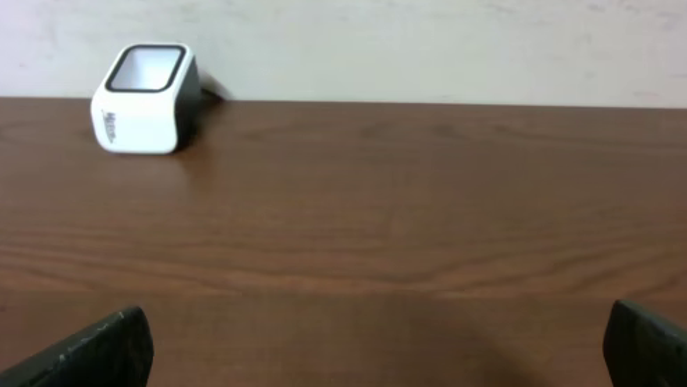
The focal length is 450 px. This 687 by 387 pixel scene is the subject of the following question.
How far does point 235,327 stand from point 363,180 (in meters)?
0.195

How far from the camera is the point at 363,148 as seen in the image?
0.496 m

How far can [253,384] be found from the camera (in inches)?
10.56

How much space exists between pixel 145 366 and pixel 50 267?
0.320 meters

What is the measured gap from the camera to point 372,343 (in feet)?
0.947

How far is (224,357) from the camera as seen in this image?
286 millimetres

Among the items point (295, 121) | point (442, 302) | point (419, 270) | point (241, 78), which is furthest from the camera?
point (241, 78)

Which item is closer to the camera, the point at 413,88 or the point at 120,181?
the point at 120,181

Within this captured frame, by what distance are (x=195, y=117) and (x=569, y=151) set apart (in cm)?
43.1

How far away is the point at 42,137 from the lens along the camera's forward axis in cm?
53.8

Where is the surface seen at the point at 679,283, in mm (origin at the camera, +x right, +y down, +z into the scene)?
(248, 66, 317)

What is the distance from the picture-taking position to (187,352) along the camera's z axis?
0.289 meters

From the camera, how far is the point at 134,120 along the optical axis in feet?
1.552

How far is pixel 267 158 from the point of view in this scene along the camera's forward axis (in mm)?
484

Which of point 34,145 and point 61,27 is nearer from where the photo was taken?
point 34,145

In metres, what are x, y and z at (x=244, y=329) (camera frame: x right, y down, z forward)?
(-0.064, 0.089, 0.302)

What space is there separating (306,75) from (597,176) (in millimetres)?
365

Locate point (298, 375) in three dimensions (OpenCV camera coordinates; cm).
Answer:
(-2.6, 10.7, 27.2)

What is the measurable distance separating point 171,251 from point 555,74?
0.493 meters

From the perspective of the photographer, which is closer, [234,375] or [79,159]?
[234,375]

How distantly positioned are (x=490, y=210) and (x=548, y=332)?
0.435ft

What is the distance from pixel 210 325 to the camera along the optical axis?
0.307 meters

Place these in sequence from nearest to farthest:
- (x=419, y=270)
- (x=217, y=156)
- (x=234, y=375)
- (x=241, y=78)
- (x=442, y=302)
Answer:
(x=234, y=375)
(x=442, y=302)
(x=419, y=270)
(x=217, y=156)
(x=241, y=78)
